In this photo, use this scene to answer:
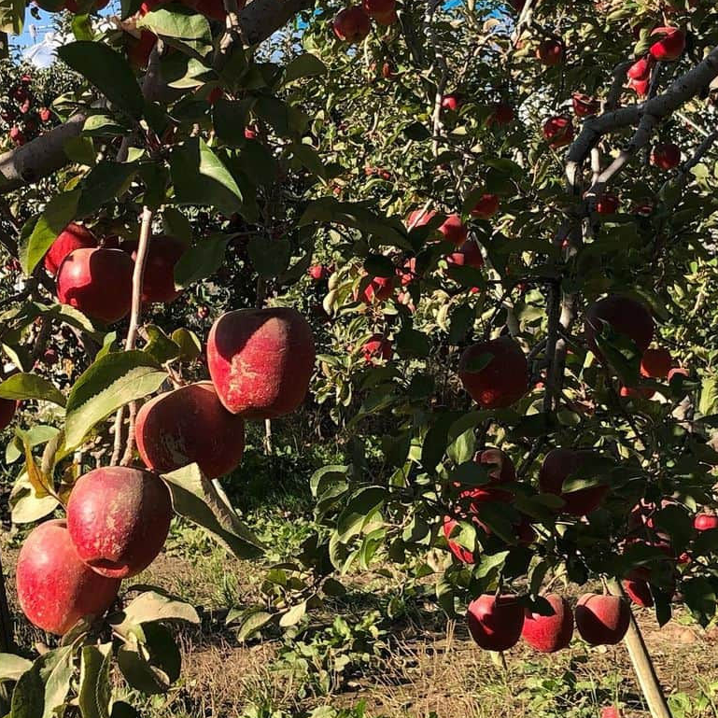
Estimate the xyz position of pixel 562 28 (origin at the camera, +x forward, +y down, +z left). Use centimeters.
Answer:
(360, -129, -80)

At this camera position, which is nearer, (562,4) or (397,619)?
(562,4)

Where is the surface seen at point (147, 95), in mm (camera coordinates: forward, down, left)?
(850, -243, 196)

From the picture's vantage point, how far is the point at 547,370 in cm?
128

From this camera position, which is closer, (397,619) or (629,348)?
(629,348)

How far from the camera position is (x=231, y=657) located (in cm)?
405

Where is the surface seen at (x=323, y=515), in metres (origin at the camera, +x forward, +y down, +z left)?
(1.30, 0.22, 0.05)

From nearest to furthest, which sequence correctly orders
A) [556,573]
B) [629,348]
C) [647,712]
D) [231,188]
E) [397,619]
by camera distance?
[231,188] < [629,348] < [556,573] < [647,712] < [397,619]

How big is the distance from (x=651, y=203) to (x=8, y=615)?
1.38m

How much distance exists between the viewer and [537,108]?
4185mm

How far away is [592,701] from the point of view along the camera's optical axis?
3535 millimetres

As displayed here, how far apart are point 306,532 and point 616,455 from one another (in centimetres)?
411

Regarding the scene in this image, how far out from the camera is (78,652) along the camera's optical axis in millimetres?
723

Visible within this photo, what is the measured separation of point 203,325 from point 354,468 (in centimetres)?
596

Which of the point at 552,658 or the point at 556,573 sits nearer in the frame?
the point at 556,573

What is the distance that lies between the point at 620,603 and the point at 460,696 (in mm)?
2186

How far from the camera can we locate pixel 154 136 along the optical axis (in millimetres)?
770

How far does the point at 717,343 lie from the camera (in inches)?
128

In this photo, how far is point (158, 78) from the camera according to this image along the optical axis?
33.1 inches

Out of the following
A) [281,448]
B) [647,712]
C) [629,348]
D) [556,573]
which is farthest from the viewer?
[281,448]

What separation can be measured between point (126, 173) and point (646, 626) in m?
4.18

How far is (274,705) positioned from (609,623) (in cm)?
224

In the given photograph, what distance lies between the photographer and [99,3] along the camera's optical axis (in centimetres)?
113
